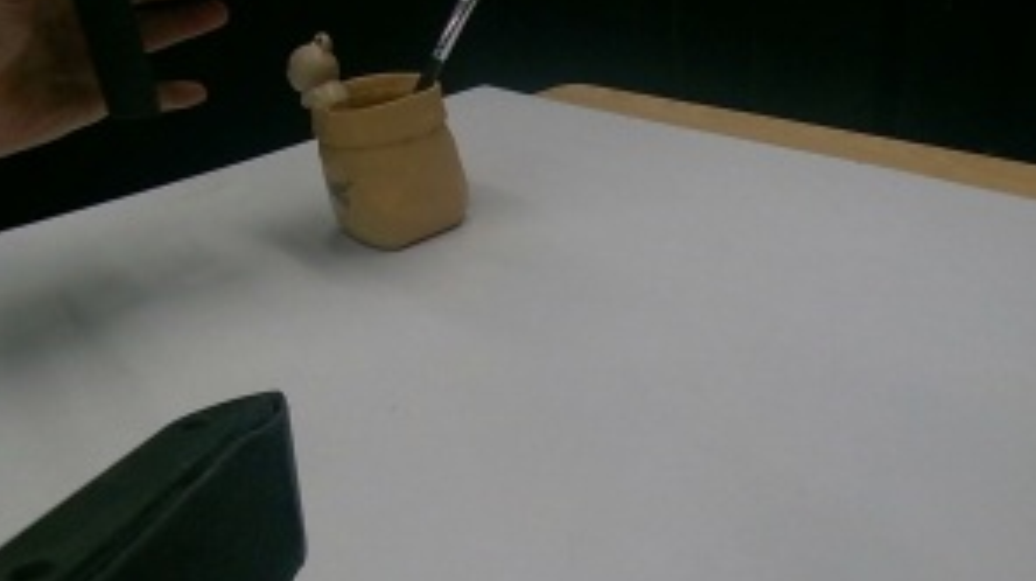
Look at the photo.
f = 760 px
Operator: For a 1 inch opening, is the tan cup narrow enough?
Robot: no
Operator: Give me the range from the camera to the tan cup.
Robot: The tan cup sits about 15.4 inches away.
